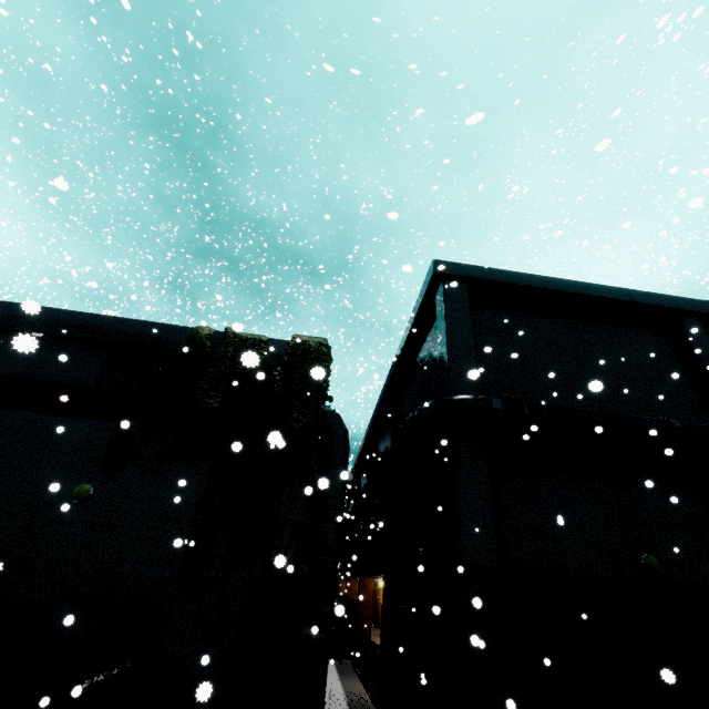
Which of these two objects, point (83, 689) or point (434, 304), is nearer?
point (83, 689)

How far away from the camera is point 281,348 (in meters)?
11.7

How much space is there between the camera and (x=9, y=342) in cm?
1096

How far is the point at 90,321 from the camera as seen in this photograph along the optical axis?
11.4 m

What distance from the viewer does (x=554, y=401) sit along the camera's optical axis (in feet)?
40.9

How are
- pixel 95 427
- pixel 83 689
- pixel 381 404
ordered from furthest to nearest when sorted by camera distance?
pixel 381 404
pixel 95 427
pixel 83 689

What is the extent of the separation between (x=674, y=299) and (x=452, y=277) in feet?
31.1

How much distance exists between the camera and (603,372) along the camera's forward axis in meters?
13.4

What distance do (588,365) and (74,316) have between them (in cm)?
1820

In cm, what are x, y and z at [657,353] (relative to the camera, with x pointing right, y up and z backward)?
(1217, 2, -1423)

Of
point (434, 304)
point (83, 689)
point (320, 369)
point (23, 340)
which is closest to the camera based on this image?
point (23, 340)

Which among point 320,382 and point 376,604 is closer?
point 320,382

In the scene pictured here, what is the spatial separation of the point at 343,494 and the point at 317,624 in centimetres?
323

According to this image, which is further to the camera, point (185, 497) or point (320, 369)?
point (185, 497)

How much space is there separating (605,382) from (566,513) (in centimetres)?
550

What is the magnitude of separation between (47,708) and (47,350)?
348 inches

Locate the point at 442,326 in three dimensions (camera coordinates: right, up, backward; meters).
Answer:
(3.36, 1.08, -13.52)

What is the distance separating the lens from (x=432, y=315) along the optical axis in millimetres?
16312

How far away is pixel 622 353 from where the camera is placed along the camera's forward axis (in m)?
14.0

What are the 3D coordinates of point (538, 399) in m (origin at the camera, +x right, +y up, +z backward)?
(6.47, -1.57, -12.44)

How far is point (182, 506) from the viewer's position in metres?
9.06

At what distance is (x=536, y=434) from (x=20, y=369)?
50.8 ft

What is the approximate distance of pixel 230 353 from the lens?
36.9 feet
